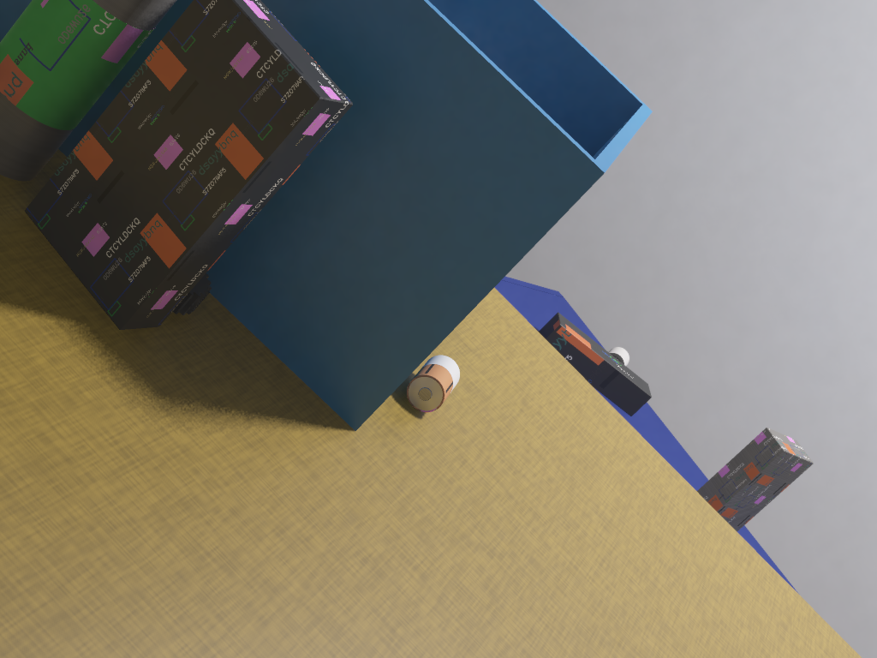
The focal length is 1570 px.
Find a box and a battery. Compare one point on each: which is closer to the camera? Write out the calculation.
Box: at (186, 158), depth ≈ 82.2 cm
Battery: at (432, 384), depth ≈ 103.8 cm
Comparison: 82.2 < 103.8
Answer: box
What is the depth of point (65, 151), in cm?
95.4
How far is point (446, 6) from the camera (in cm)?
117.4
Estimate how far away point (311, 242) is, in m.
0.934
